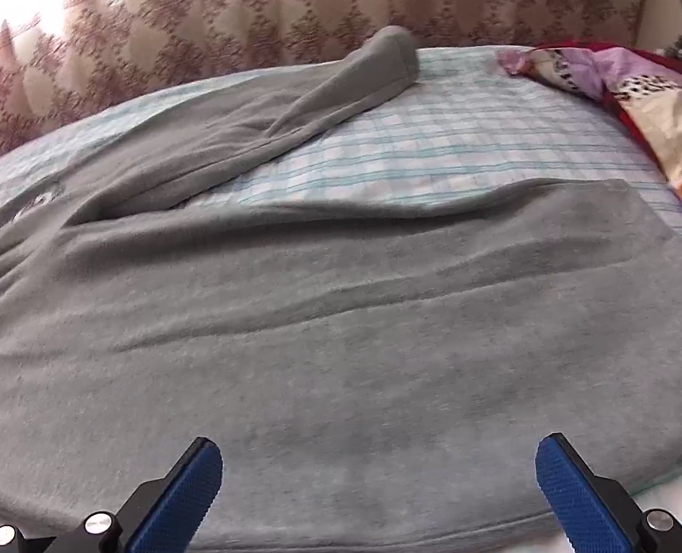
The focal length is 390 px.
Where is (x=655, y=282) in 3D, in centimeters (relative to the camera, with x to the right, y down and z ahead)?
(18.5, -0.3, 17.9)

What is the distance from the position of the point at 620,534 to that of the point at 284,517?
0.384ft

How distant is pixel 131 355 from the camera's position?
20.8 cm

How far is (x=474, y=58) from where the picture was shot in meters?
0.505

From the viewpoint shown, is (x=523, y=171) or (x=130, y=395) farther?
(x=523, y=171)

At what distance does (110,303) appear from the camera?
0.243 metres

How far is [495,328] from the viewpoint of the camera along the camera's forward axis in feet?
0.612

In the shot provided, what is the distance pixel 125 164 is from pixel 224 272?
300 mm

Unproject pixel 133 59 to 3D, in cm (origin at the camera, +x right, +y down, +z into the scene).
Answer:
(-46.9, -49.8, 69.3)

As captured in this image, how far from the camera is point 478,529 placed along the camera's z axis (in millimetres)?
107

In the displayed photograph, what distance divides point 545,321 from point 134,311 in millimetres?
248

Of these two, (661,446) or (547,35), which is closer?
(661,446)

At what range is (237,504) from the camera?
0.135 meters

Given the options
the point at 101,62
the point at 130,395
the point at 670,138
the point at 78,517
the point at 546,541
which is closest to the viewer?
the point at 546,541

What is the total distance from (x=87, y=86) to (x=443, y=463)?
1.051 metres

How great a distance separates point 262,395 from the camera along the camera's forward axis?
0.179 m

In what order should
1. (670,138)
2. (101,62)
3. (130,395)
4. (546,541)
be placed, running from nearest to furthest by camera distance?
1. (546,541)
2. (130,395)
3. (670,138)
4. (101,62)

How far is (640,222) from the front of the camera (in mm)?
222

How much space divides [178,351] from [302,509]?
118 millimetres

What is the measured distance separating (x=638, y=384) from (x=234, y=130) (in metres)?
0.415

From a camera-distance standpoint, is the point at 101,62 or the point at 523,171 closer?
the point at 523,171

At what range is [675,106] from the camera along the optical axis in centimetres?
26.4

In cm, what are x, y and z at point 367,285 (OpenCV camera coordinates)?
(1.5, 0.5, 22.4)
